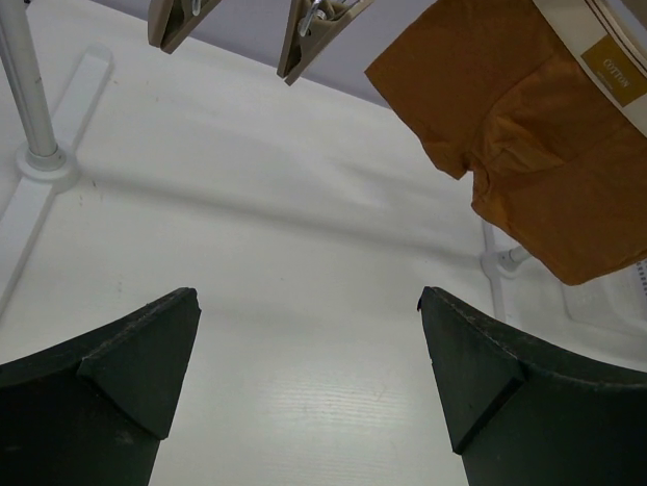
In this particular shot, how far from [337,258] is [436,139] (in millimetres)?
194

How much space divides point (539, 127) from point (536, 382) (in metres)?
0.391

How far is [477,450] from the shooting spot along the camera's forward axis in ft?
0.319

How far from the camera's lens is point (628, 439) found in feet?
0.173

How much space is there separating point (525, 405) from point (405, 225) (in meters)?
0.551

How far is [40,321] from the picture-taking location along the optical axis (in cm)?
39.1

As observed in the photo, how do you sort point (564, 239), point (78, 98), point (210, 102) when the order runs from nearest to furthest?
point (564, 239), point (78, 98), point (210, 102)

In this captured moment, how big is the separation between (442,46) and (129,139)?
14.99 inches

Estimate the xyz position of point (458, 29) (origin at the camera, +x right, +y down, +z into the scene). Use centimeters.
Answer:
(12.9, -20.4, 38.9)

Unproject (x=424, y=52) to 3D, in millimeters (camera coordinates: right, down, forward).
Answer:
(104, -196, 420)

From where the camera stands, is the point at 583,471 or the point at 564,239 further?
the point at 564,239

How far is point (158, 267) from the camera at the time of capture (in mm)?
454

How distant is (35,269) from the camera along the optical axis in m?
0.409

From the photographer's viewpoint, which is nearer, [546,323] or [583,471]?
[583,471]

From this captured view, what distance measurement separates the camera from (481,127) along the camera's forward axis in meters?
0.435

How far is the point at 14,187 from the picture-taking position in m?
0.424

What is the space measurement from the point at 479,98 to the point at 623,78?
122 millimetres

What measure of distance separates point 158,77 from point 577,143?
20.48 inches

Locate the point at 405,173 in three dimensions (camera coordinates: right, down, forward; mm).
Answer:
(132, -113, 663)

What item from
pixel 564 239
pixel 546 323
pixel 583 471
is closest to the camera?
pixel 583 471

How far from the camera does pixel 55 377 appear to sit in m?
0.073

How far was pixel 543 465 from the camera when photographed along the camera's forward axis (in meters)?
0.071

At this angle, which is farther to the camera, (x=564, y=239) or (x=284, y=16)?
(x=284, y=16)
